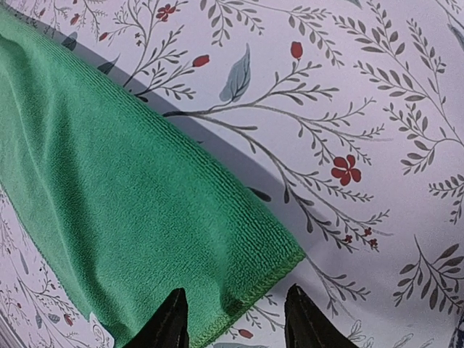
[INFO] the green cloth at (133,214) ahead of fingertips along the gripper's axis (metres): 0.040
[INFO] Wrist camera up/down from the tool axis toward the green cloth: up
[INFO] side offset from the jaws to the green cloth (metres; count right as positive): -0.055
